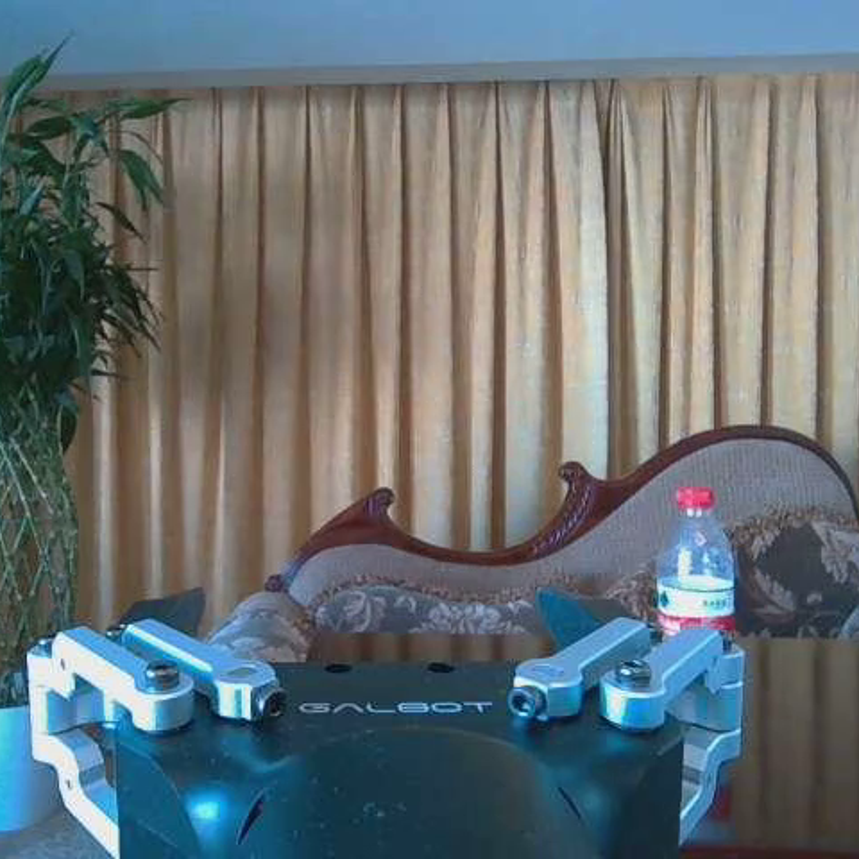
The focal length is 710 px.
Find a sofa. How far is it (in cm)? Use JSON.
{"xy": [552, 573], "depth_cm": 195.3}
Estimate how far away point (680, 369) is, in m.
2.581
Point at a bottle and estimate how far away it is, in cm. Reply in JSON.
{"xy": [695, 562], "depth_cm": 64.2}
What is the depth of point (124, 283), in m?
2.045
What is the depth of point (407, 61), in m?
2.305
